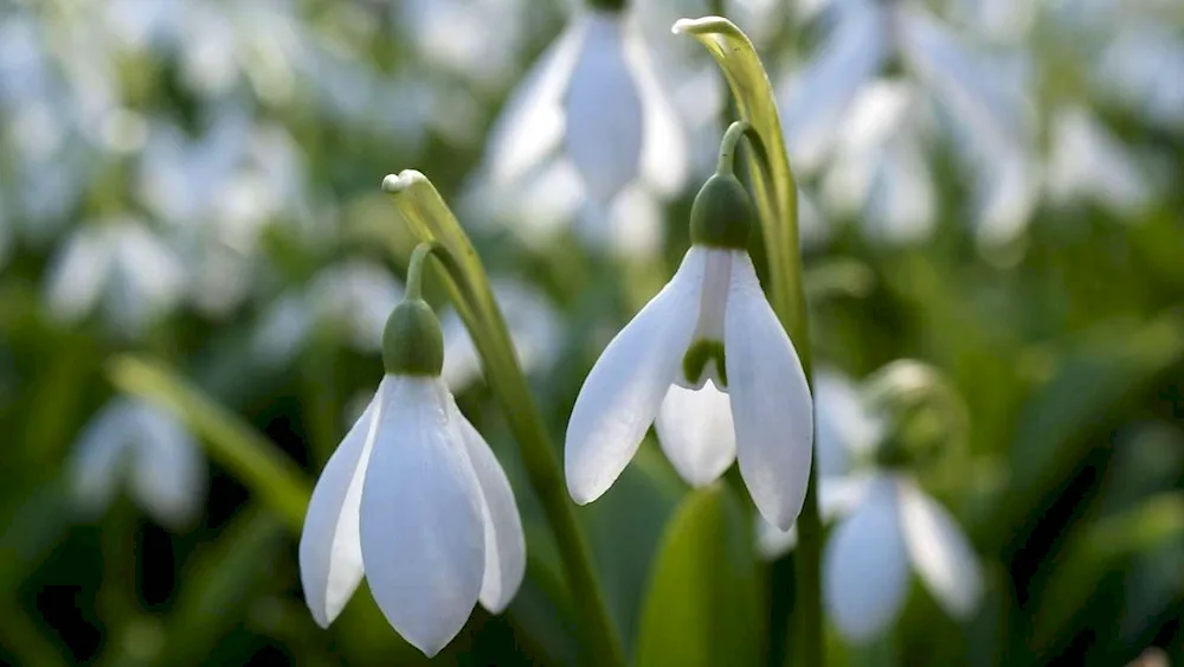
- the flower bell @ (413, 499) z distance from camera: 18.9 centimeters
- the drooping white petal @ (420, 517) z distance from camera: 18.8 centimeters
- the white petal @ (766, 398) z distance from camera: 18.8 centimeters
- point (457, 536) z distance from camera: 18.8 centimeters
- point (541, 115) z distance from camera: 25.2 centimeters
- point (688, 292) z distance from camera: 19.4 centimeters
